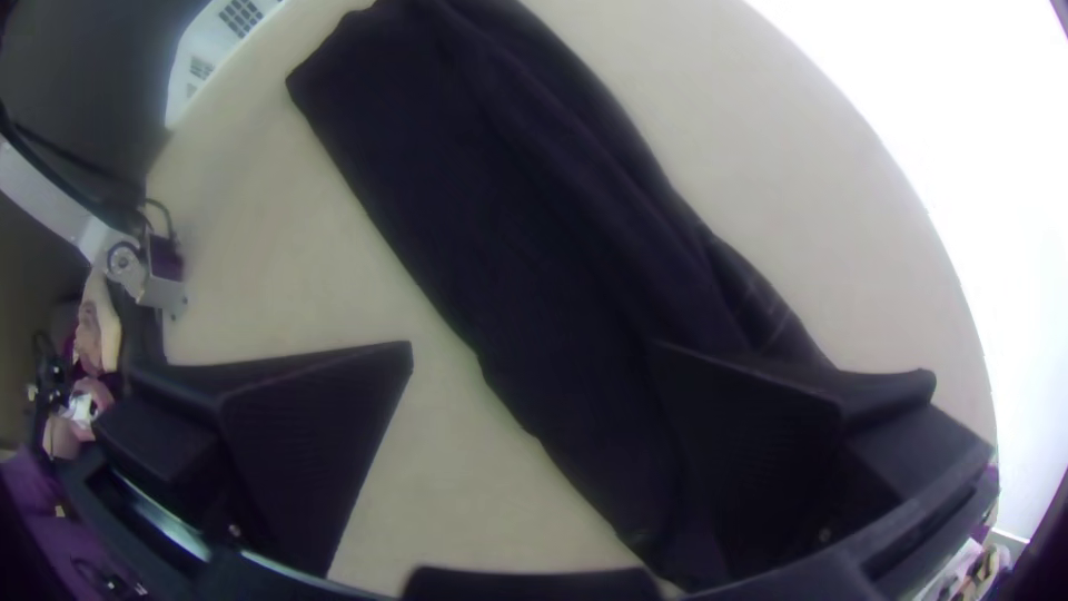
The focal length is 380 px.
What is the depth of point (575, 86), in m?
0.244
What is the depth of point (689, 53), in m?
0.260
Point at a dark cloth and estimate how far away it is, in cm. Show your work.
Pixel: (569, 266)
Edges: (474, 349), (670, 185)
Apparent span = sqrt((670 - 474)^2 + (349 - 185)^2) = 256 px
Real span ≈ 16.1 cm
Depth = focal length * real span / apparent span = 380 * 16.1 / 256 = 23.9 cm
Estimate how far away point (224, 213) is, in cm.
31.1
